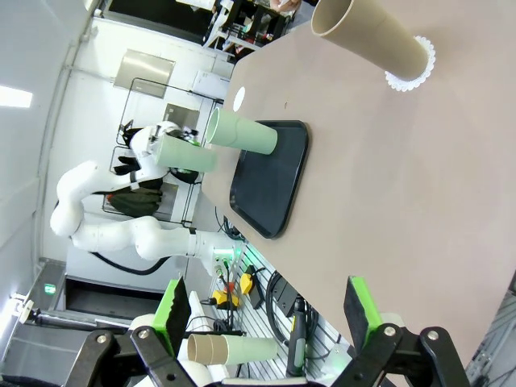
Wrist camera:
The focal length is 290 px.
Operator: Before I go further, how long is the mint cup at (231, 131)? Tell me briefly.
Robot: Looks like 6.7 inches.
Operator: Find the true width of the mint cup at (231, 131). Tell me briefly.
Robot: I'd say 2.8 inches.
Operator: In three-dimensional space, how far apart are the black tray at (266, 179) and the mint cup at (231, 131)? Tell me briefly.
Robot: About 5.9 inches, straight-line.
Operator: In this picture, how far from the camera is the mint cup at (231, 131)? Tell me briefly.
Robot: Somewhere near 24.9 inches.
